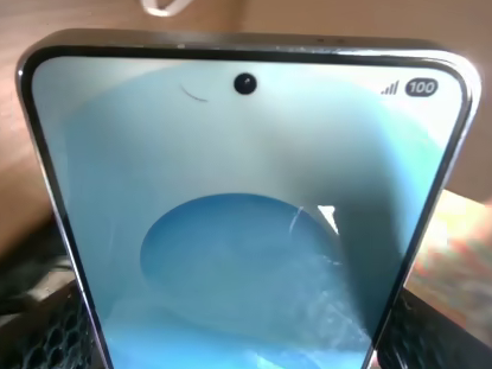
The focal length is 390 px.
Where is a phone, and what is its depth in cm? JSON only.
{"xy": [247, 152], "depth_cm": 6.7}
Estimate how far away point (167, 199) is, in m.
0.072
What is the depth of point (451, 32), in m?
0.689
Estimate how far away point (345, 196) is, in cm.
7.1
